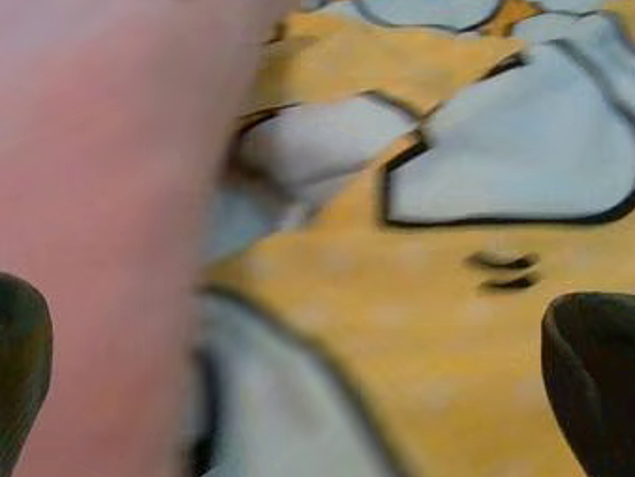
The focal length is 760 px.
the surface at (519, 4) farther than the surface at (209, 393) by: 0.39 m
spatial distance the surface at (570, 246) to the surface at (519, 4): 0.39 m
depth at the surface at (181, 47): 0.26 m
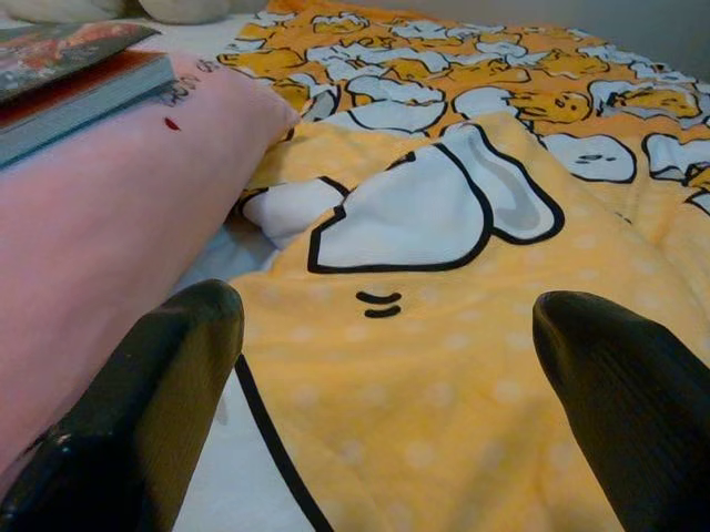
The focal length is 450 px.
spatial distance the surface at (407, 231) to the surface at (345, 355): 0.09 m
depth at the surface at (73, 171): 0.20 m
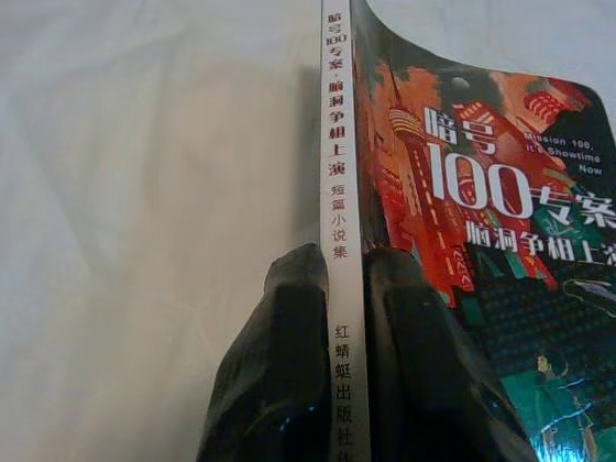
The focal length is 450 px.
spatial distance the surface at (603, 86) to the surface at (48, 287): 0.26 m
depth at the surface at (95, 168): 0.18 m
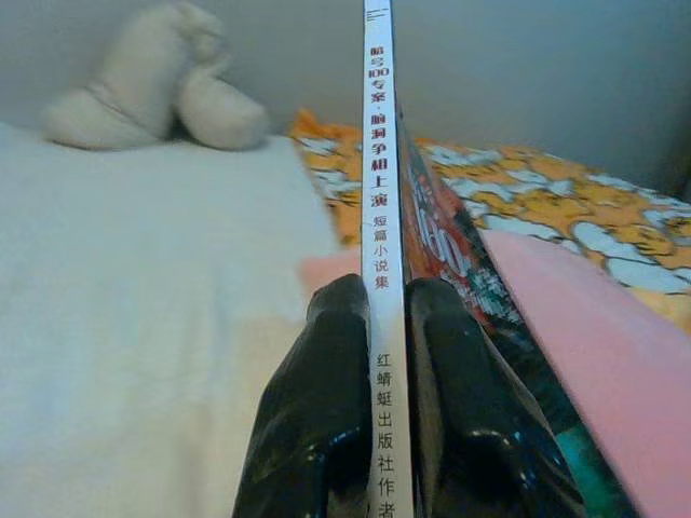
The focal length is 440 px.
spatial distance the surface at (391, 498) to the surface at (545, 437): 0.03 m
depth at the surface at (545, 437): 0.06 m
